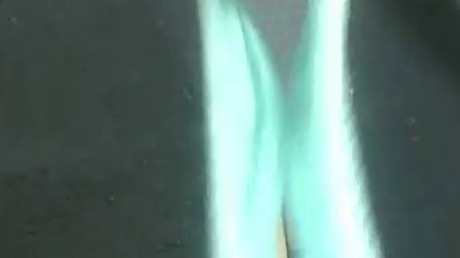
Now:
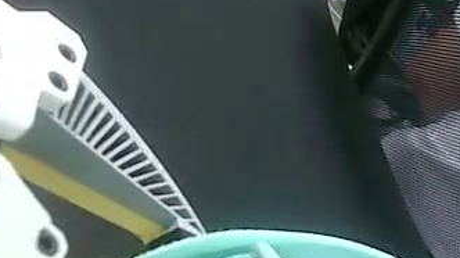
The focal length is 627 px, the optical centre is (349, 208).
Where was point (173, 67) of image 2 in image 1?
out of view
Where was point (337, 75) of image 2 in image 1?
out of view
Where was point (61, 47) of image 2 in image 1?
out of view
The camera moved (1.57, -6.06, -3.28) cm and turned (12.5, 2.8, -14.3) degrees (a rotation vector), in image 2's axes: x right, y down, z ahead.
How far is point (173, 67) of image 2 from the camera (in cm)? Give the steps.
In image 1: out of view, so can't triangulate
Depth ~ 52.5 cm
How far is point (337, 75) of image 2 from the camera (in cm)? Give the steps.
In image 1: out of view, so can't triangulate
Depth ~ 71.4 cm
